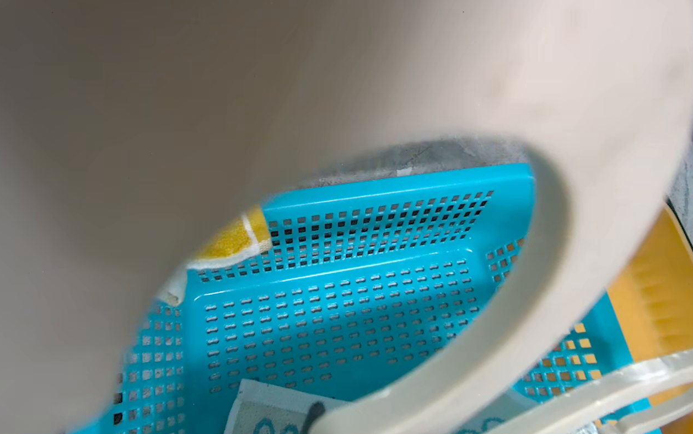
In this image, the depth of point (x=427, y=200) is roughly 29 centimetres.
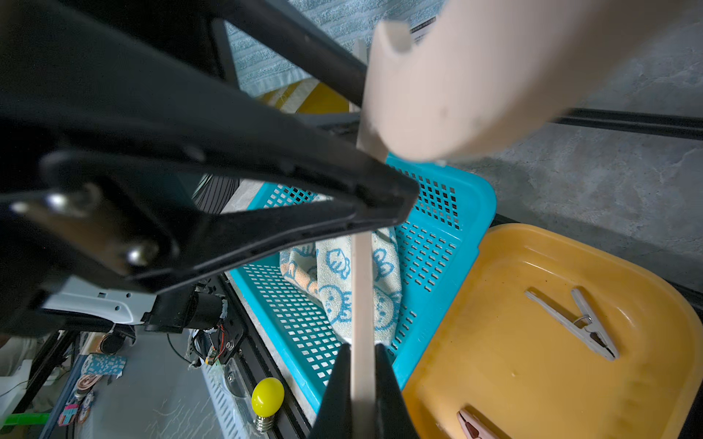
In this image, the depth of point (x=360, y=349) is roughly 7 centimetres.
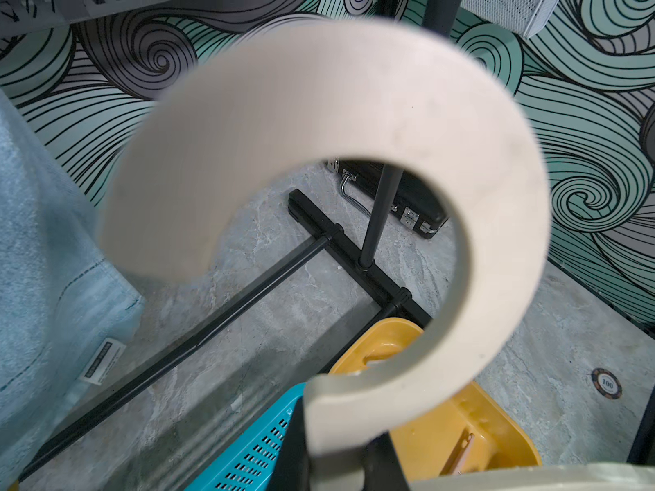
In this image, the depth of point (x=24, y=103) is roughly 34 centimetres.
